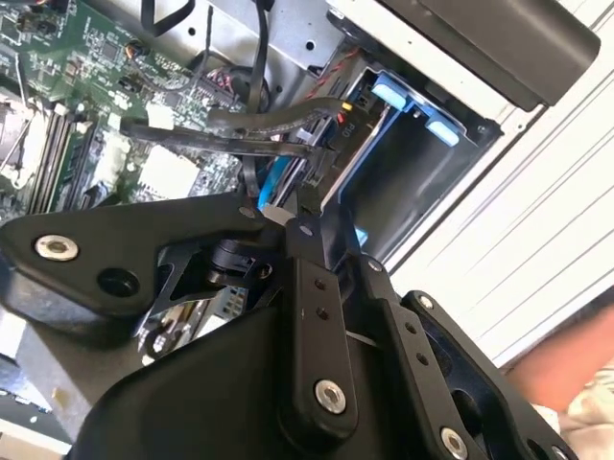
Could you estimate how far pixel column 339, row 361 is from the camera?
7.2 centimeters.
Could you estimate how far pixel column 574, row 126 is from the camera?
32.5 centimeters.
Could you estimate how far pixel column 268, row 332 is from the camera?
8.1 centimeters.
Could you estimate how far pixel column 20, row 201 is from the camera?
37.6 centimeters.
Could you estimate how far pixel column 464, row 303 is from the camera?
42.9 centimeters.
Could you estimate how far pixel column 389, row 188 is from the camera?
26.5 centimeters.
